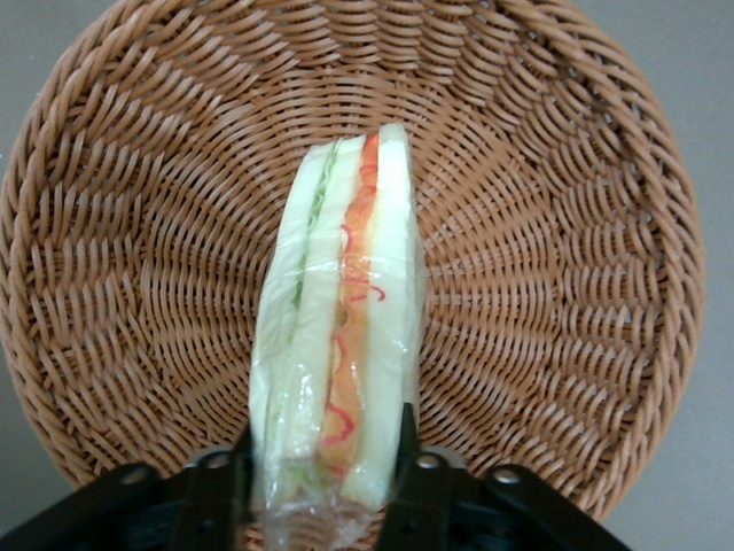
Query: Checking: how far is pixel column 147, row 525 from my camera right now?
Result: 10.2 cm
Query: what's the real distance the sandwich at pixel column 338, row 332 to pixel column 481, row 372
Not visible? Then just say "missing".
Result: 12.1 cm
